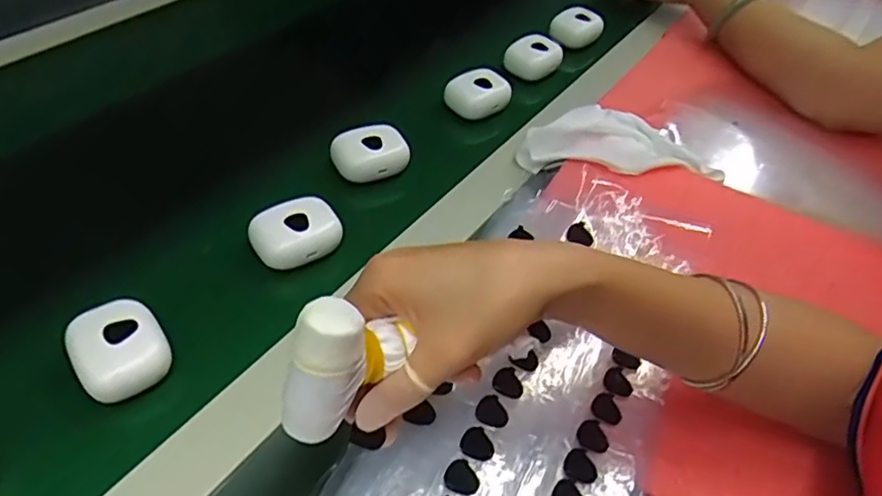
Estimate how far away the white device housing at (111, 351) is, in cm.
34.4
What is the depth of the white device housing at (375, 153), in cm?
48.4
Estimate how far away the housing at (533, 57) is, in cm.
59.8
